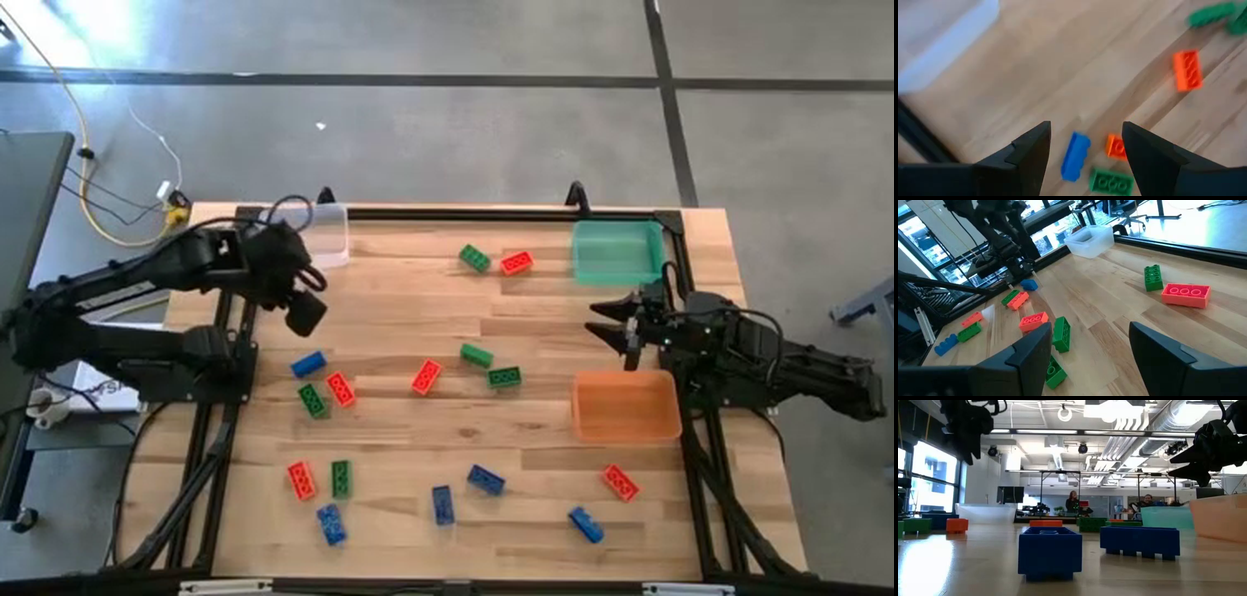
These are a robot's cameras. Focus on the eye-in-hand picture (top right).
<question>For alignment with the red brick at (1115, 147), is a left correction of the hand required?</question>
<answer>no</answer>
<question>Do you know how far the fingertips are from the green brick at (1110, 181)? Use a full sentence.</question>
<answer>The separation between the fingertips and the green brick at (1110, 181) measures 0.201 m.</answer>
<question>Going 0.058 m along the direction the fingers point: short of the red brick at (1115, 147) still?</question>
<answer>yes</answer>
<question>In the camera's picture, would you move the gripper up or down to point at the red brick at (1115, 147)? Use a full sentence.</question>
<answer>To aim directly at the red brick at (1115, 147), the end effector must shift, in its own camera frame, down.</answer>
